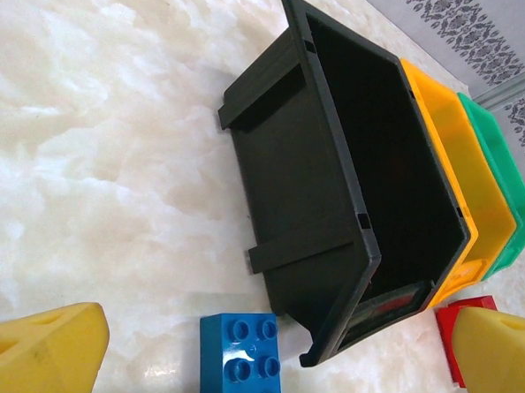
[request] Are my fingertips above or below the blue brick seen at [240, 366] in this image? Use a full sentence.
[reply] In the image, the fingertips are above the blue brick seen at [240, 366].
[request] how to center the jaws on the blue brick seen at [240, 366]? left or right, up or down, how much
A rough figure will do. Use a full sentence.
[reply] The end effector points straight at the blue brick seen at [240, 366] after shifting 17 mm to the left and 60 mm down.
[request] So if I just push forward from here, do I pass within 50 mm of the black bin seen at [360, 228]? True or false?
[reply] true
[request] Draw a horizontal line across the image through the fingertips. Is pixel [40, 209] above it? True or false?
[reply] True.
